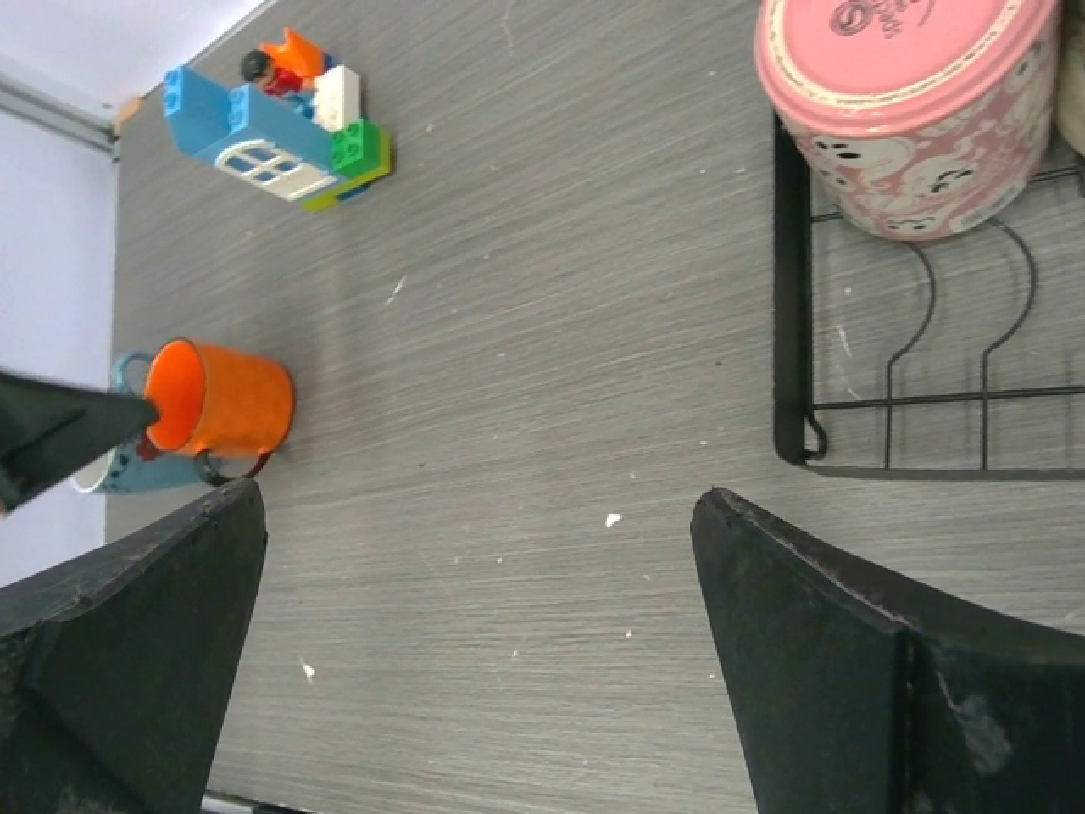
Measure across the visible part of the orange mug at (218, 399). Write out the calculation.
True size ≈ 8.2 cm
Edge pixels: (215, 455), (222, 347)
Apparent size = √((222 − 215)² + (455 − 347)²) = 108 px
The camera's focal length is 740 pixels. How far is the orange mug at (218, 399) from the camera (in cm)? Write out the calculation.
Distance from the camera = focal length × true size / apparent size = 740 × 8.2 / 108 = 56.2 cm
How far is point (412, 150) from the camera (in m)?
0.55
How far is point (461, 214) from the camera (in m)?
0.51
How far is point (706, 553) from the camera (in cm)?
14.1
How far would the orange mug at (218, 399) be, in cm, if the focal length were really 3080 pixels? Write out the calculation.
Distance from the camera = focal length × true size / apparent size = 3080 × 8.2 / 108 = 233.9 cm
